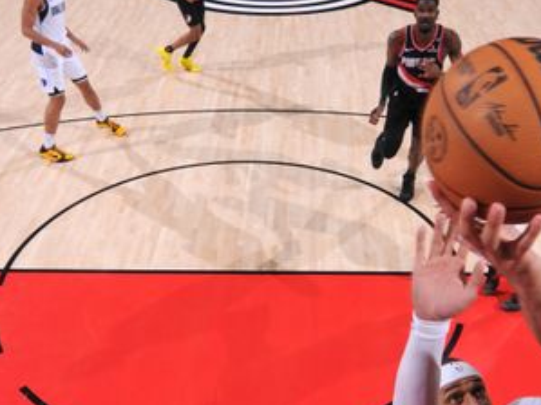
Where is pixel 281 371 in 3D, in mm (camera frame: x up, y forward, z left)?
(-1034, 4624, -72)

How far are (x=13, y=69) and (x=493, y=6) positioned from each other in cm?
633

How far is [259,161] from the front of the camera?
7.03 m

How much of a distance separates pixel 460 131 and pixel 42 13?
532 cm

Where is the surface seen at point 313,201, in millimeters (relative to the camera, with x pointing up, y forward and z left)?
(-5, 6385, -372)

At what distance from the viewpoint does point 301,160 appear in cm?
702

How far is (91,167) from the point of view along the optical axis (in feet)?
23.2

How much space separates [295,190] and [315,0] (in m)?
5.38

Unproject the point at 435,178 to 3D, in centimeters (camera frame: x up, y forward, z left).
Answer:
(7, 219, -47)

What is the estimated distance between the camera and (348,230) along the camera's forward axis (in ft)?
19.7

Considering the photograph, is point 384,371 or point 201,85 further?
point 201,85

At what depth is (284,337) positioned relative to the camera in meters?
4.90

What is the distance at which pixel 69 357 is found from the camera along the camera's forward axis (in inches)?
189

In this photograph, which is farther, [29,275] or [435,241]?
[29,275]

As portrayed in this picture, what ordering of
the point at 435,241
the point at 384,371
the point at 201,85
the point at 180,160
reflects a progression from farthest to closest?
1. the point at 201,85
2. the point at 180,160
3. the point at 384,371
4. the point at 435,241

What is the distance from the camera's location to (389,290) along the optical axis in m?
5.27

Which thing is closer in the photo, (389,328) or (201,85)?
(389,328)

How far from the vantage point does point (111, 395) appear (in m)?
4.50

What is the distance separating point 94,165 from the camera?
23.3 ft

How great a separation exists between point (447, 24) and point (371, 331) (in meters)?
6.23

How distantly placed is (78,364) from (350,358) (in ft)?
5.43

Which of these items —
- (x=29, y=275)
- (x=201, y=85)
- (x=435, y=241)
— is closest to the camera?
(x=435, y=241)

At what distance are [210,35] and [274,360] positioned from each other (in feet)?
20.3
